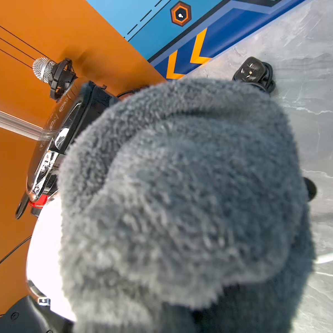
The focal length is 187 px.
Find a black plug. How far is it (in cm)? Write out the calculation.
Position in the image: (254, 70)
Endpoints: (240, 67), (273, 79)
Apparent span = √((273 - 240)² + (79 - 67)²) = 35 px
Physical span ≈ 6.0 cm
Distance = focal length × physical span / apparent span = 187 × 6.0 / 35 = 32.1 cm
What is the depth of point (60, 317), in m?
0.188
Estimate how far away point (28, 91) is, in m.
0.609
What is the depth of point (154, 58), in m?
0.488
